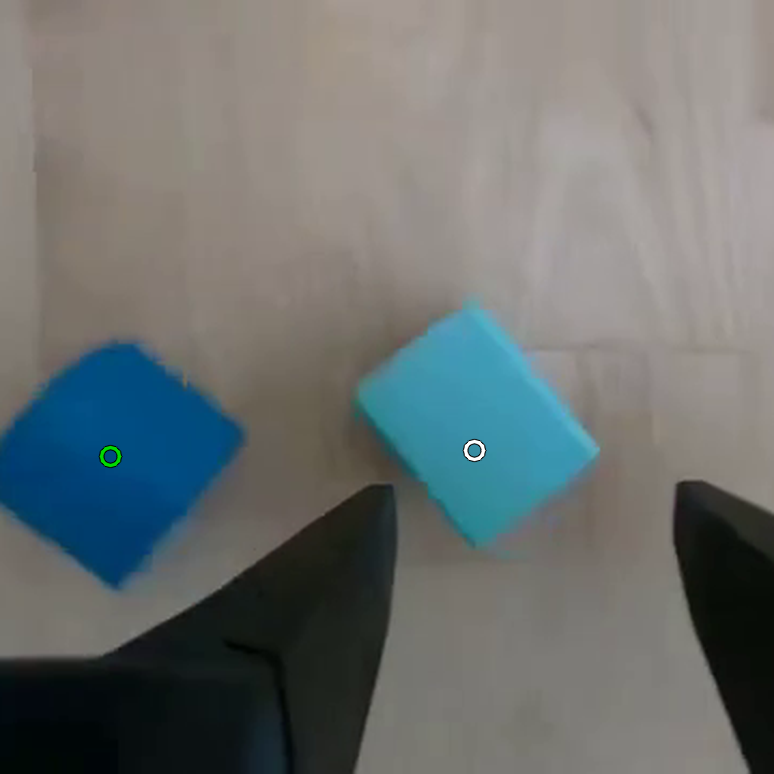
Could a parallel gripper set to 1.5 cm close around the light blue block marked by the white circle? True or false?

False.

